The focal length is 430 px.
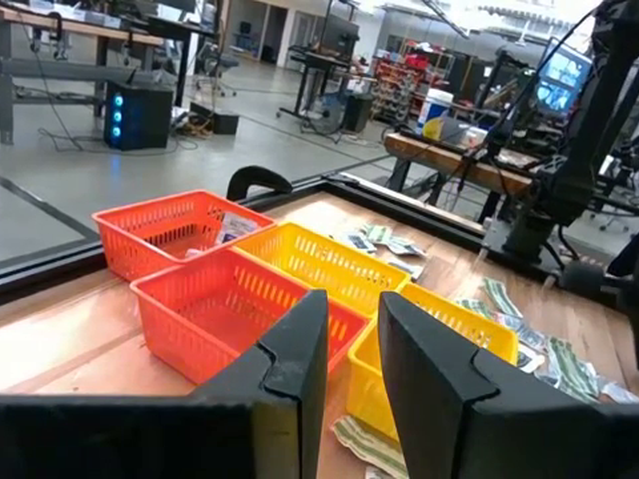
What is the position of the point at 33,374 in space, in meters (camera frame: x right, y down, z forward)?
(-0.192, 0.091, 0.285)

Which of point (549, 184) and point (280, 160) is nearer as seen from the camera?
point (549, 184)

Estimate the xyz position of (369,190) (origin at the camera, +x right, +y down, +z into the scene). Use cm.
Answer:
(9.3, -9.1, 80.9)

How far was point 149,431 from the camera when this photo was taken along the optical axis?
3.4cm

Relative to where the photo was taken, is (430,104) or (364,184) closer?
(364,184)

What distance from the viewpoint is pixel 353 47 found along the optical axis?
3994mm

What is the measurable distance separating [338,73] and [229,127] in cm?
116.5

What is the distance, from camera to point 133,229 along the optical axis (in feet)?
1.414

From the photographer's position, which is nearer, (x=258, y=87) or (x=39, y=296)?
(x=39, y=296)

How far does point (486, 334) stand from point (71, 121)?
142.02 inches

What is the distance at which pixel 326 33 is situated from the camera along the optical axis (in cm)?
397.6

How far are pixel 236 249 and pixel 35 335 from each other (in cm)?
17.1

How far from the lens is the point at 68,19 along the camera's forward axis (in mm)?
2046

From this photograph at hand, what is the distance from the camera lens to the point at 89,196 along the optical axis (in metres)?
2.153

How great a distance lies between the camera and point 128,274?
39.0 cm

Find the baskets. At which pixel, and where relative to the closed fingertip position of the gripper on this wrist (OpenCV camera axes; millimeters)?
[273,288], offset (-50, 23, 276)

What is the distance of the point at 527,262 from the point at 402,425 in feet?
2.145

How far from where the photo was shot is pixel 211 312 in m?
0.387
